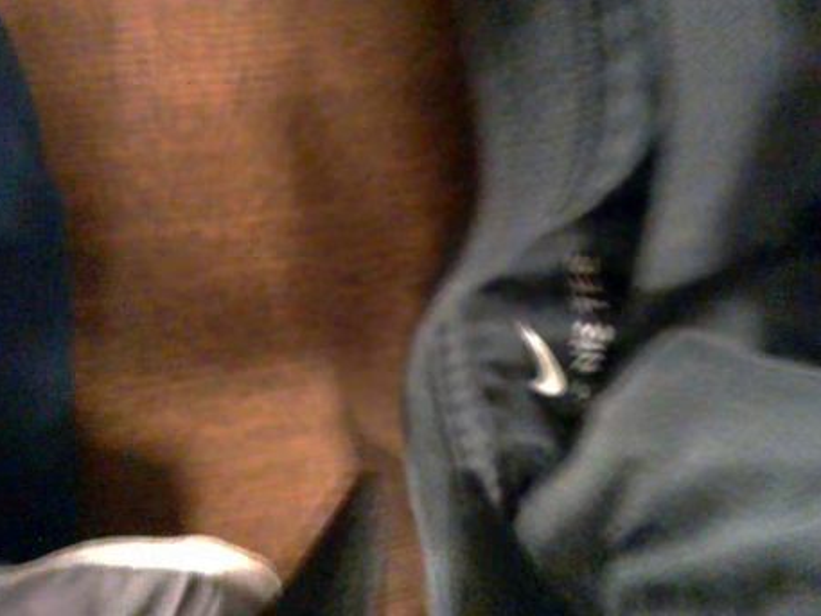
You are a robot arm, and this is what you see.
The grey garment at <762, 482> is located 0.078 m from the end effector's fingertips.
